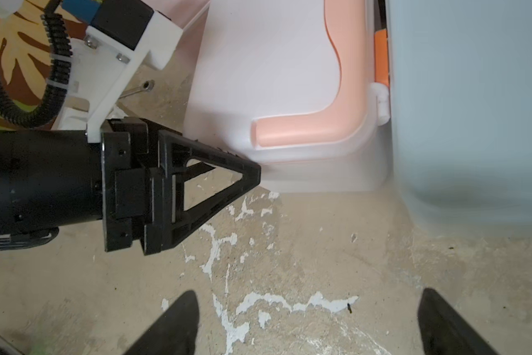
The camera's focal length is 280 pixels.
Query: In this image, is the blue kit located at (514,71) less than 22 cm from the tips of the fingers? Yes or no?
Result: yes
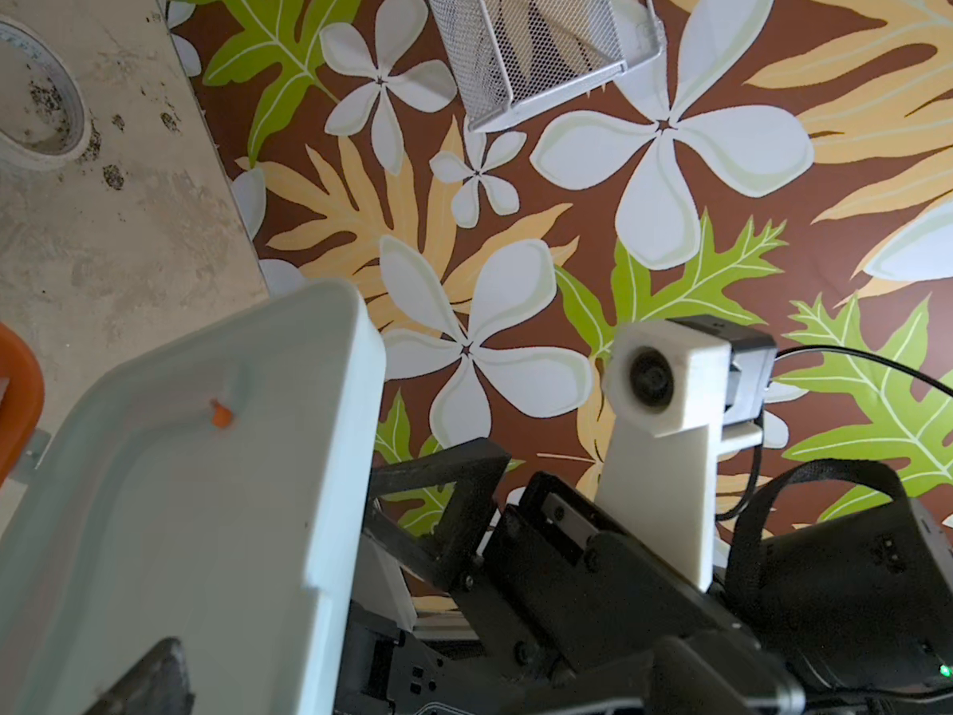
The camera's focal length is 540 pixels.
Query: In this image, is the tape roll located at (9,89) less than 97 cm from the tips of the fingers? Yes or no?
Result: yes
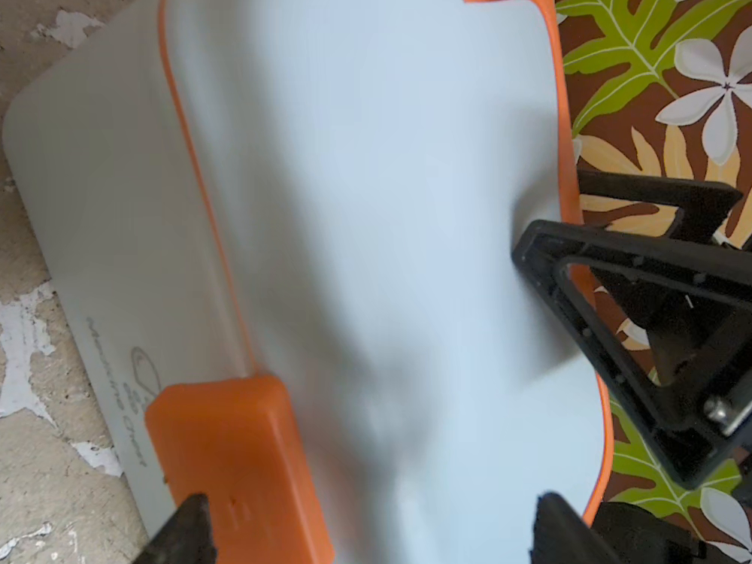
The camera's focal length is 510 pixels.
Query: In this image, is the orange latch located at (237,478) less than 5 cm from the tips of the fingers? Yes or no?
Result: yes
